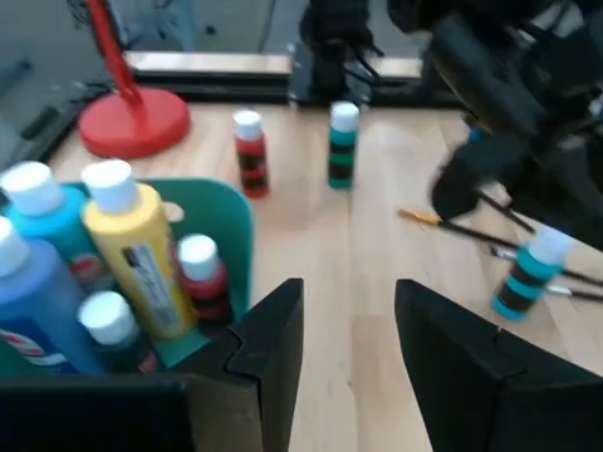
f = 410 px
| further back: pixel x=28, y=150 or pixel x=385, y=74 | pixel x=385, y=74 |
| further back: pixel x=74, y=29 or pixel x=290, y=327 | pixel x=74, y=29 |
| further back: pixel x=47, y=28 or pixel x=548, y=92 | pixel x=47, y=28 |
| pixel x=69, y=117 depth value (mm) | 586 |
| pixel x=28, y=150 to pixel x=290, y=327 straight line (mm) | 593 |
